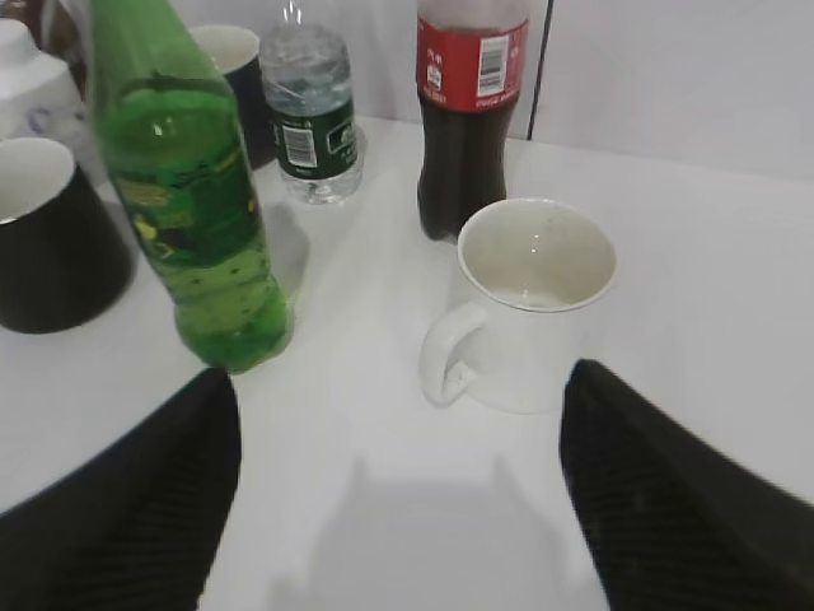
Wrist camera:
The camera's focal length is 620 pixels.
My fingers vs the cup located at 536,260: how far apart, left to right?
[a] right: 0.074 m [b] left: 0.074 m
Answer: a
How do I reposition the tool tip sideways and up or down so it's aimed at the bottle located at 165,108?
[a] right: 0.084 m, up: 0.036 m [b] left: 0.084 m, down: 0.036 m [c] right: 0.084 m, down: 0.036 m [d] left: 0.084 m, up: 0.036 m
Answer: d
Forward gap along the gripper's pointing direction between gripper tips and the bottle located at 165,108?
[a] 1.026 m [b] 0.138 m [c] 0.526 m [d] 0.270 m
Answer: b
Is the cup located at 536,260 beyond where the jaws end up after a 0.5 m advance along their pointing direction?
[a] No [b] Yes
Answer: a
